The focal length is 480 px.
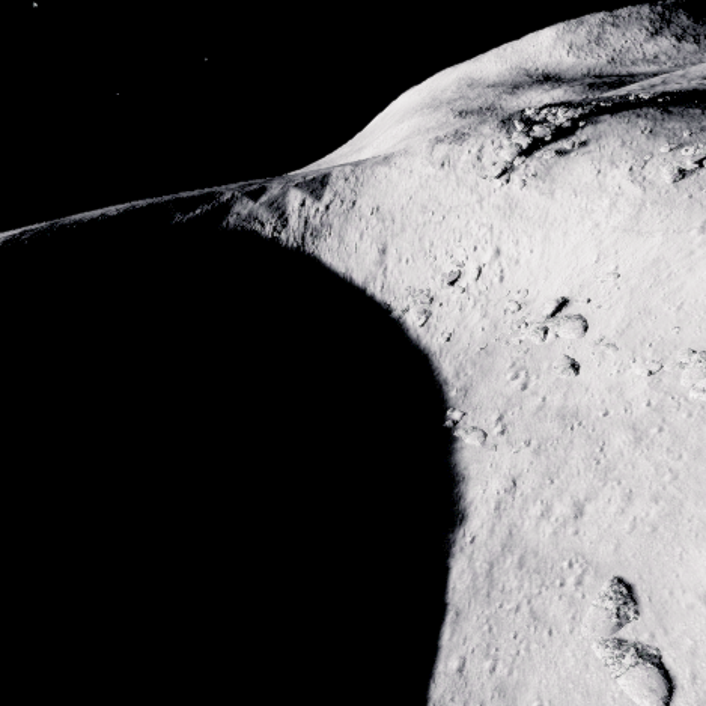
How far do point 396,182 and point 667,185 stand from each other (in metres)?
22.2

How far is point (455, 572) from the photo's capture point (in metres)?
15.0

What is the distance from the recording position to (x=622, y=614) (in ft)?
35.8

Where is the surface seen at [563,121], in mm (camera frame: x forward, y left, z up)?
(37231, -16908, 18455)

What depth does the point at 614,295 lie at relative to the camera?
2394cm

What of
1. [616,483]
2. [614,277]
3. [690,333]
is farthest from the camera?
[614,277]

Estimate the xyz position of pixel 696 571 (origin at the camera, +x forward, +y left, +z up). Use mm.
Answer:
(10919, -8336, -5269)

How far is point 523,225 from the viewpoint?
32.8 m

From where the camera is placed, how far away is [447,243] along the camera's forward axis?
118 ft

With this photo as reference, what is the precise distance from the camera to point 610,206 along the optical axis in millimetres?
29114

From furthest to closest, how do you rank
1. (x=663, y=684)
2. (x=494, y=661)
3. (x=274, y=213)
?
(x=274, y=213) > (x=494, y=661) > (x=663, y=684)

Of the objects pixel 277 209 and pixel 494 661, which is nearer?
pixel 494 661

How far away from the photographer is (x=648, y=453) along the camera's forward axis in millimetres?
15205

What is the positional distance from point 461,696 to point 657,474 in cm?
877

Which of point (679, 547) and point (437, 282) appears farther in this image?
point (437, 282)

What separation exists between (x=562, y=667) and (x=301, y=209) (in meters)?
43.1

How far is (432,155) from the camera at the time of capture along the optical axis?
43.3 metres

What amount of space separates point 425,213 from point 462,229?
4.61 metres

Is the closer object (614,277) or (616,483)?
(616,483)

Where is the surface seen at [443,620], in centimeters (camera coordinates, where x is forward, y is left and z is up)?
(1347, -264, -764)

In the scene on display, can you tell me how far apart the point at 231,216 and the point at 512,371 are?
115 feet

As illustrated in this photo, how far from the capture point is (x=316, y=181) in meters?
50.8

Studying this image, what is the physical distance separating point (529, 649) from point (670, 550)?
4496mm
